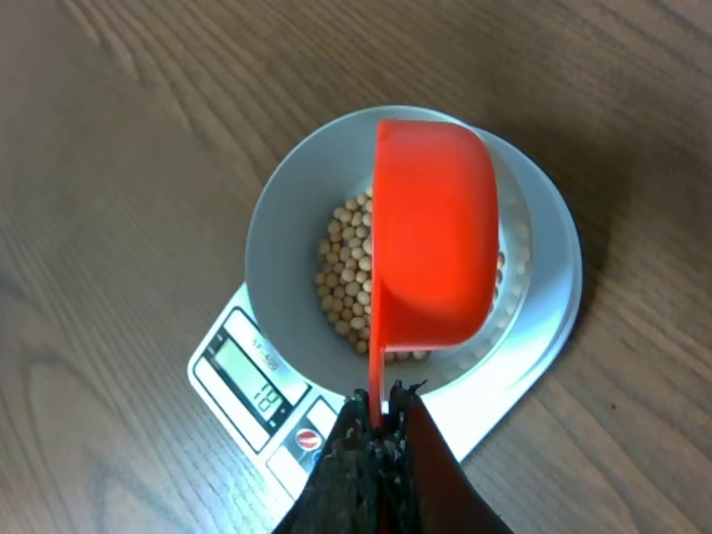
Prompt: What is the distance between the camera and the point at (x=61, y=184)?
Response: Maybe 38 cm.

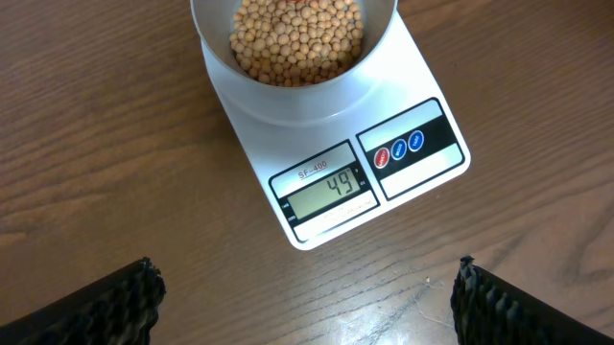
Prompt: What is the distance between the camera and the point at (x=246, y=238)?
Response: Maybe 25 cm.

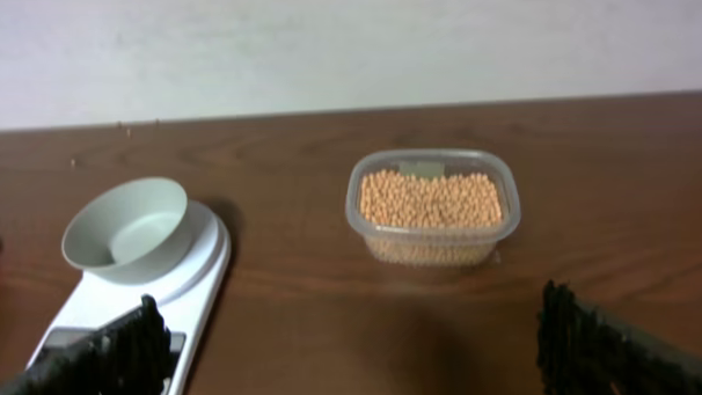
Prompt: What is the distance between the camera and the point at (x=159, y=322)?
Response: Maybe 9 cm.

